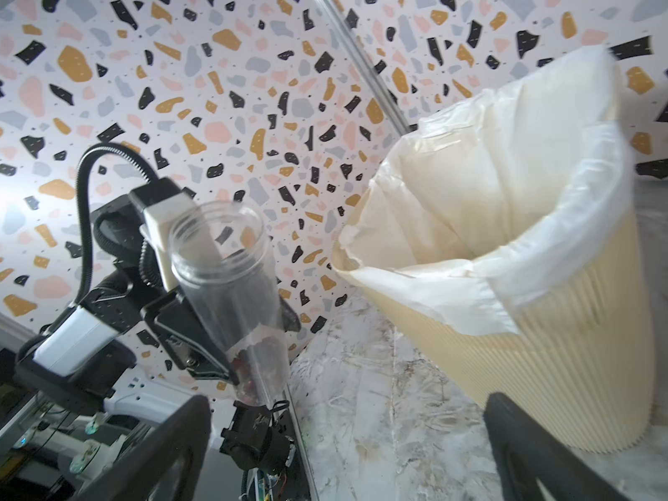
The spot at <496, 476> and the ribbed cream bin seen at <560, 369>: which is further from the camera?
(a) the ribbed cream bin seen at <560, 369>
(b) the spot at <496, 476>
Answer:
b
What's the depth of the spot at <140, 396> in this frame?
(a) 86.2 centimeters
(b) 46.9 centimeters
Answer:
b
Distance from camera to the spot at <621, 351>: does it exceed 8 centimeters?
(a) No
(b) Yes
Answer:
b
